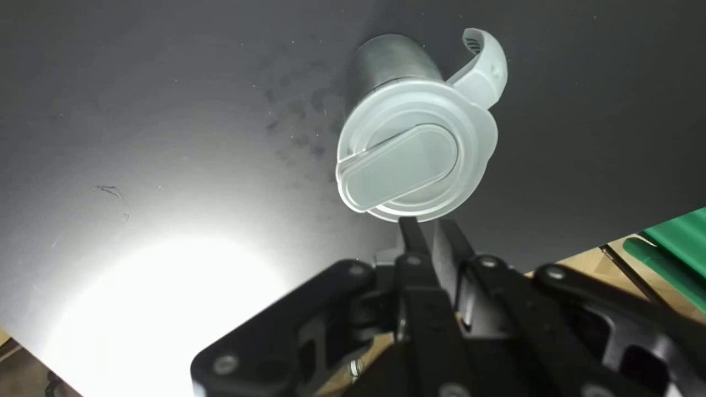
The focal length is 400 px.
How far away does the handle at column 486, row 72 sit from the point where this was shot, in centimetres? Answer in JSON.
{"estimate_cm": 23.3}
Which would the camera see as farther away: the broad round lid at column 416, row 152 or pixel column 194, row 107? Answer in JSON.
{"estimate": "pixel column 194, row 107"}
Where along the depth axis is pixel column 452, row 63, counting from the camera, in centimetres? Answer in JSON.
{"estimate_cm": 43.8}
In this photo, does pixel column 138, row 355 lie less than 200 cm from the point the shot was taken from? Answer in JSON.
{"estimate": true}
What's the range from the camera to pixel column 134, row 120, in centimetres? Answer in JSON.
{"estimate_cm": 47.0}
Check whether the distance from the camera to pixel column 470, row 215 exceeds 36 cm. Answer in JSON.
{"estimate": true}
